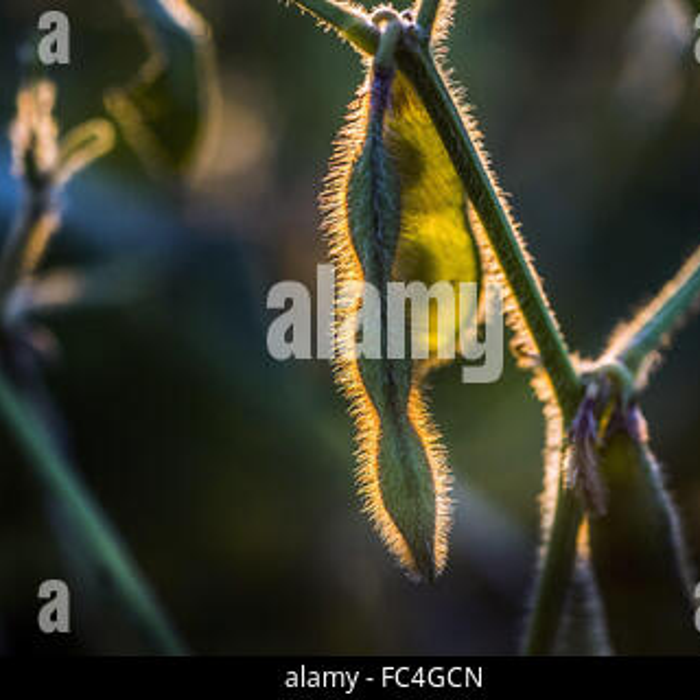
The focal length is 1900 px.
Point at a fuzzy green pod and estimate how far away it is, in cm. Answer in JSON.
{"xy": [377, 252], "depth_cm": 17.2}
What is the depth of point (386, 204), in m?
0.173
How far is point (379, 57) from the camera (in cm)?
17.2
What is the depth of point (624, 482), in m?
0.193
